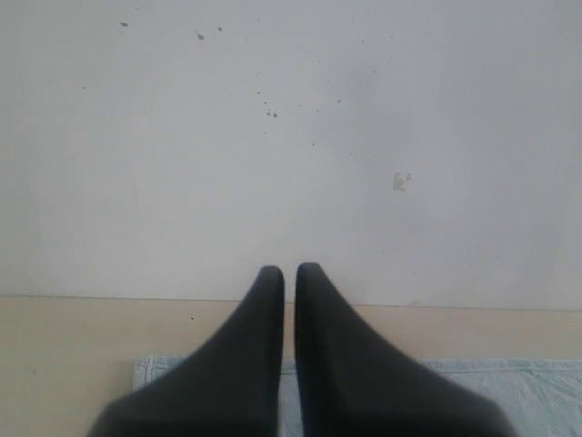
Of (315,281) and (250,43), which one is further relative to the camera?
(250,43)

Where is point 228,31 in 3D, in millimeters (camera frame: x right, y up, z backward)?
(-78, 216, -582)

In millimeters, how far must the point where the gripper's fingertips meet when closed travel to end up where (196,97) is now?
535

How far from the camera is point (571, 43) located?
0.642 metres

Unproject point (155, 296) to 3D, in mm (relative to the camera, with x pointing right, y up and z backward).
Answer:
(-217, -159, -732)

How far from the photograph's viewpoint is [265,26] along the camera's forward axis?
0.585 m

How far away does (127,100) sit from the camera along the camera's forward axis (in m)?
0.602

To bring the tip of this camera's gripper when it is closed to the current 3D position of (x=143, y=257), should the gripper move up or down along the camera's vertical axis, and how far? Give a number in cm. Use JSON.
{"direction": "down", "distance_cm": 6.0}

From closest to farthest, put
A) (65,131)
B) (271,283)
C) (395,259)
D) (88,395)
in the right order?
(271,283), (88,395), (65,131), (395,259)

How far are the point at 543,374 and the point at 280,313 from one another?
72.1 cm

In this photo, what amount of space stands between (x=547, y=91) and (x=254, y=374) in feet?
2.423

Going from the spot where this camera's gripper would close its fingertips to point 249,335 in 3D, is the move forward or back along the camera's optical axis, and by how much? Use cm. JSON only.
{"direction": "back", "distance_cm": 4.0}

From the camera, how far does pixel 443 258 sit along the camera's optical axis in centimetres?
76.9

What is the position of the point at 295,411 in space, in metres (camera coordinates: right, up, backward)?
(0.007, -0.263, -0.558)

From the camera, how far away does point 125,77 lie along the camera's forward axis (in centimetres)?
59.0

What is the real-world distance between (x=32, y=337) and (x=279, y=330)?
66.6cm

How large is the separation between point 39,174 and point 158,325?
0.899ft

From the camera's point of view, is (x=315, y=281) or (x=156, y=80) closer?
(x=315, y=281)

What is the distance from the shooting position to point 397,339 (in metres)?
0.710

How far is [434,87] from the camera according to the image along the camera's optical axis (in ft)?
2.116

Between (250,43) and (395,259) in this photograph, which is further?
(395,259)

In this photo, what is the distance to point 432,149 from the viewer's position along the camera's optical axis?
2.246 feet

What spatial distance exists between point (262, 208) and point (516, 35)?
1.430ft

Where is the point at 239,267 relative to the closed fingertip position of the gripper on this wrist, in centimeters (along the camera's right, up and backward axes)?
(-8.2, -8.0, -60.8)

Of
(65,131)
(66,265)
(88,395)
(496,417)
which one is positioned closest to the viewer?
(496,417)

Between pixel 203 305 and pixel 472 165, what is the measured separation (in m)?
0.484

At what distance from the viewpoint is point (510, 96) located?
66.4cm
